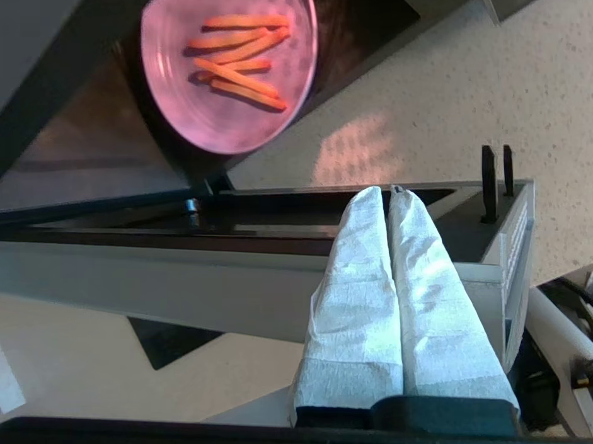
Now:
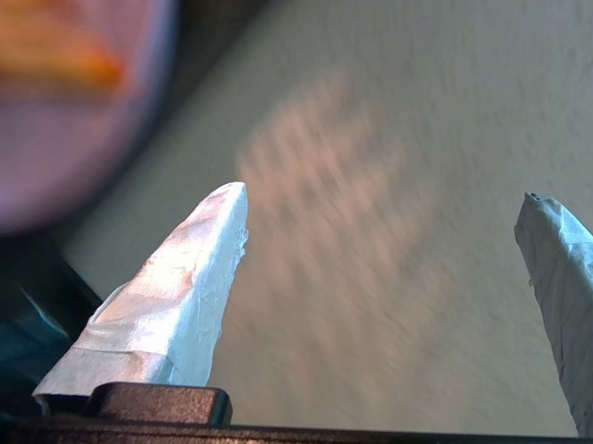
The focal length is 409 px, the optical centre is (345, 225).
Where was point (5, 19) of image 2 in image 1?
[240, 69]
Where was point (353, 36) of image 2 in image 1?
[391, 101]
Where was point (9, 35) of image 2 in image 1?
[240, 76]
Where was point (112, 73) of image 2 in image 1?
[278, 105]
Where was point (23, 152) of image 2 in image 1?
[233, 125]
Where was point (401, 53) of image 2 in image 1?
[411, 116]
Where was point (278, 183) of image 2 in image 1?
[338, 161]
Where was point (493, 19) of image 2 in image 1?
[457, 113]
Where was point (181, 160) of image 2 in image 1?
[295, 136]
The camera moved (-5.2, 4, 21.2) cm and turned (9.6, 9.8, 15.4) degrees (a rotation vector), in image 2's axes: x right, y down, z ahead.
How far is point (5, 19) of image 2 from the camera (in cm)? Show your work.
Same point in image 1: (240, 69)
Lens distortion: small
Corrected for the turn = (240, 69) rotated by (-9.6, -9.8, -15.4) degrees = (138, 178)
Shift in y = 178 - 19 = 159 px
Pixels from centre = 178 - 225 = -47 px
Depth = (focal length × move down - pixels from centre × move ahead) / shift = (409 × 4 - (-47) × 21.2) / 159 = (1636 - (-996.4)) / 159 = 2632.4 / 159 = 16.6 cm
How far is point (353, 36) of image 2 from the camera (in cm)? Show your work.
Same point in image 1: (391, 101)
Lens distortion: small
Corrected for the turn = (391, 101) rotated by (-9.6, -9.8, -15.4) degrees = (297, 174)
Shift in y = 174 - 36 = 138 px
Pixels from centre = 174 - 225 = -51 px
Depth = (focal length × move down - pixels from centre × move ahead) / shift = (409 × 4 - (-51) × 21.2) / 138 = (1636 - (-1081.2)) / 138 = 2717.2 / 138 = 19.7 cm
